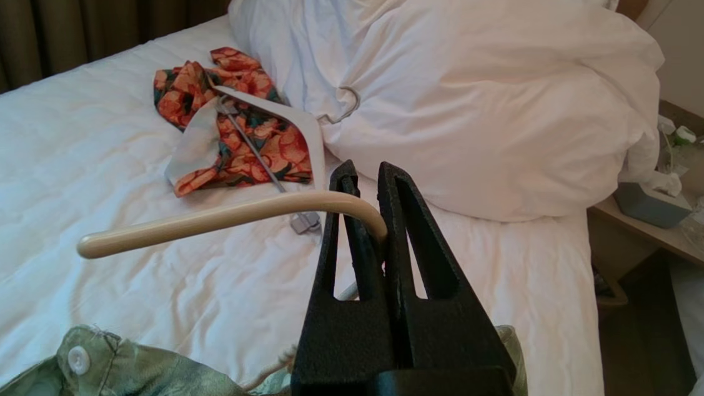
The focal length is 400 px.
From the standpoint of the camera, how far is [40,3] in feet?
4.224

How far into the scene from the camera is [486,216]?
2.849 feet

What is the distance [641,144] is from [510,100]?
35.7cm

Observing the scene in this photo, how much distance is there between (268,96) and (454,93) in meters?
0.394

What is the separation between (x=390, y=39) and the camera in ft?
2.614

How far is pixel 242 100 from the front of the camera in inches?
33.47

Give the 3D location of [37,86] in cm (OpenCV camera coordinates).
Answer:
(-59.3, -21.0, 73.4)

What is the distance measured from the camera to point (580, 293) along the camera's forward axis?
0.806 meters

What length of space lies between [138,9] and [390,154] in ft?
4.777

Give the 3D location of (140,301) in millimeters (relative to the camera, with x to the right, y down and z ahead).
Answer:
(-281, 137, 528)

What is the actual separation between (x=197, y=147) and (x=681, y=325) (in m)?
1.526

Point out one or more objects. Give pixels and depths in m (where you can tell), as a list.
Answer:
- cream hanger [221,217]
- big pillow [471,90]: 0.768 m
- thicker white hanger [290,117]
- nightstand [663,240]: 1.211 m

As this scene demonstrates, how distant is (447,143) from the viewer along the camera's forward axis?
783 millimetres

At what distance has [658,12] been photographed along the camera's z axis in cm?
126.9

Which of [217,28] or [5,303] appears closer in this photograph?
[5,303]

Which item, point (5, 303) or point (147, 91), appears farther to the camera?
point (147, 91)

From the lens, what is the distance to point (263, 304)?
58.5 centimetres

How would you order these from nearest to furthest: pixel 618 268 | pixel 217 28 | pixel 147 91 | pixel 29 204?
pixel 29 204 → pixel 147 91 → pixel 217 28 → pixel 618 268
